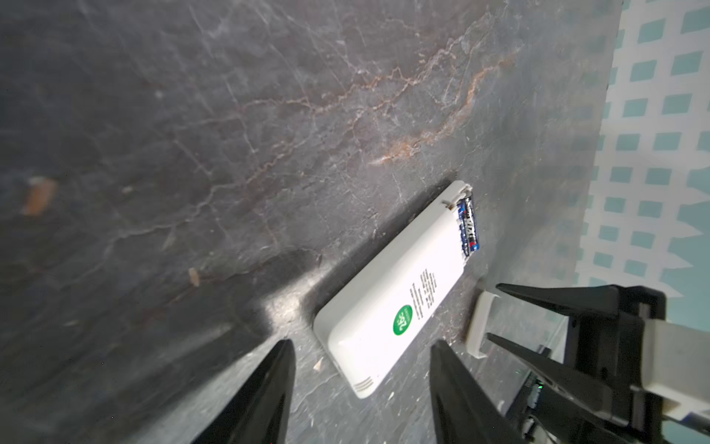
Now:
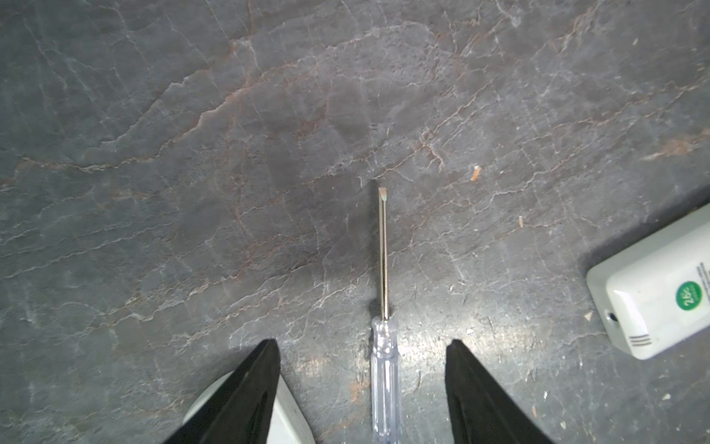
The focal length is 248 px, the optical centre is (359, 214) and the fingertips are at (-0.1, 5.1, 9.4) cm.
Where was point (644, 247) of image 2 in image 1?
[366, 278]
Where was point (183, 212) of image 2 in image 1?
out of view
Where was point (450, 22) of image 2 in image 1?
out of view
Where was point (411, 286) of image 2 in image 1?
out of view
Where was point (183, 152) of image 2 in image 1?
out of view
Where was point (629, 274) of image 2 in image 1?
[349, 322]
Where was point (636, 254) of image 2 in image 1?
[357, 291]
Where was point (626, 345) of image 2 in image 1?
[352, 389]
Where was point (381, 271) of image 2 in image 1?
out of view
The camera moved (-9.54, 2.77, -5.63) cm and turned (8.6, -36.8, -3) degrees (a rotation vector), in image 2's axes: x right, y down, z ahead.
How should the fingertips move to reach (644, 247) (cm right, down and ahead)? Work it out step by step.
In image 1: (366, 278)
Lens distortion: small
With the camera's turn undone = (366, 278) rotated by (-8.6, 36.8, 3) degrees = (557, 351)
Parallax in y = 351 - 247 = 104 px
Pixels from centre = 351 - 214 = 137 px
Depth = (focal length × move down - pixels from centre × move ahead) / parallax = (248 × 2.77 - 137 × (-5.63)) / 104 = (686.96 - (-771.31)) / 104 = 1458.27 / 104 = 14.0 cm
Right of the camera = (x - centre x) × depth / focal length = (644 - 359) × 14.0 / 248 = 16.1 cm
Down from the camera = (y - centre y) × depth / focal length = (247 - 214) × 14.0 / 248 = 1.9 cm
From the fingertips = (right, down, depth) - fingertips = (16.1, 1.9, 14.0) - (-0.1, 5.1, 9.4) = (16.2, -3.2, 4.6) cm
Between the fingers? no
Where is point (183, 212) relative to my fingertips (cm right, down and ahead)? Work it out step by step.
In image 1: out of view, so can't triangulate
Depth ≈ 14.2 cm
Right of the camera = (x - centre x) × depth / focal length = (183 - 359) × 14.2 / 248 = -10.1 cm
Down from the camera = (y - centre y) × depth / focal length = (212 - 214) × 14.2 / 248 = -0.1 cm
From the fingertips = (right, down, depth) - fingertips = (-10.1, -0.1, 14.2) - (-0.1, 5.1, 9.4) = (-10.0, -5.2, 4.8) cm
Between the fingers? no
